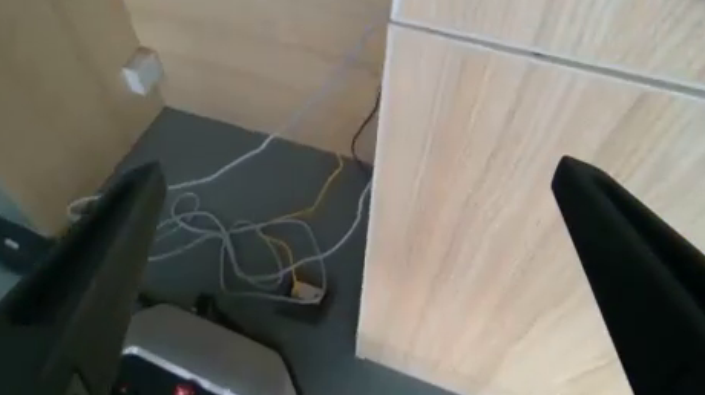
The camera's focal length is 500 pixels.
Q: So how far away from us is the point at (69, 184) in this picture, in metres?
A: 1.179 m
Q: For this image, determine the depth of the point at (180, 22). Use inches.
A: 44.1 in
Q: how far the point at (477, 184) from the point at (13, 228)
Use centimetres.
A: 120.4 cm
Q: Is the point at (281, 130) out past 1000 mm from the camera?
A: yes
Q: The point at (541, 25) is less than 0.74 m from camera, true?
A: yes
